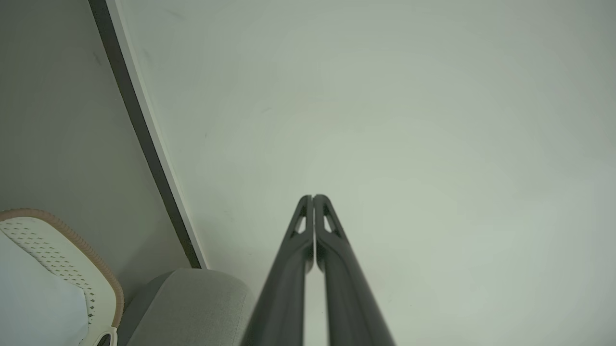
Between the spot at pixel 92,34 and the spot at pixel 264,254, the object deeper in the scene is the spot at pixel 264,254.
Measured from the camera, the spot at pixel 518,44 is 50.9cm away.
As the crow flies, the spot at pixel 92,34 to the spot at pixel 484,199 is 115.3cm.
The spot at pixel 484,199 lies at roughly 74.1cm from the camera.
